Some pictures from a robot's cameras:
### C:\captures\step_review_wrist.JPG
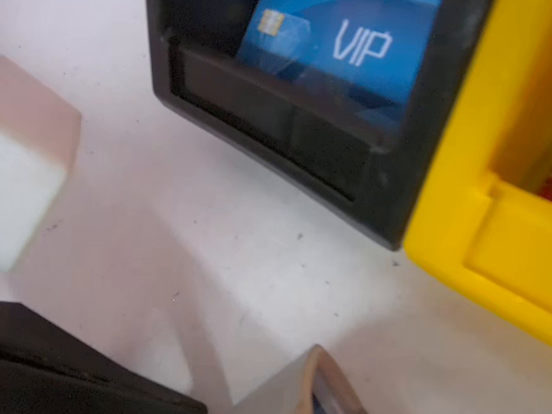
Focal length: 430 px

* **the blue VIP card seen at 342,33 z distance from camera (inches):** 6.7
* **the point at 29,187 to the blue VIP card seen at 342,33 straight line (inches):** 5.2
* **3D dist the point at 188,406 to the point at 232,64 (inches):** 4.4
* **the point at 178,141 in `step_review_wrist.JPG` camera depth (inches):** 8.3
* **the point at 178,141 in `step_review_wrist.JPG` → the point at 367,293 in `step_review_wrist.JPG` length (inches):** 4.5
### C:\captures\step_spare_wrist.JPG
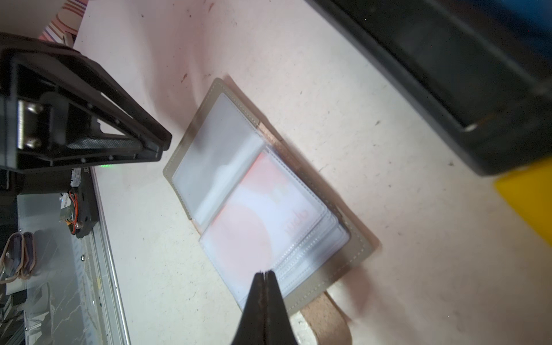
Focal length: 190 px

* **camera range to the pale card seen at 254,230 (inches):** 5.2
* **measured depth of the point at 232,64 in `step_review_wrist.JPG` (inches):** 6.0
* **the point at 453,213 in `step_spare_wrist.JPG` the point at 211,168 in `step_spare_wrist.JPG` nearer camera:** point at 453,213 in `step_spare_wrist.JPG`
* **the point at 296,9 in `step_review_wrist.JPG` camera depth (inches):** 7.2
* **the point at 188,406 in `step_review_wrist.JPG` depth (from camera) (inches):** 5.5
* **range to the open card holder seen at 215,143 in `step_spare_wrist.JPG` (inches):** 6.2
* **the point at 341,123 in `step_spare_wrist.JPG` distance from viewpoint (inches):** 4.4
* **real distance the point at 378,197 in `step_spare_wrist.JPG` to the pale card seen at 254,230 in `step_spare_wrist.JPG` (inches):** 3.0
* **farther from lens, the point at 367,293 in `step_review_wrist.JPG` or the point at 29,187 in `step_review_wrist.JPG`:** point at 367,293 in `step_review_wrist.JPG`
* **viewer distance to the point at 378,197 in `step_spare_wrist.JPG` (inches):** 4.0
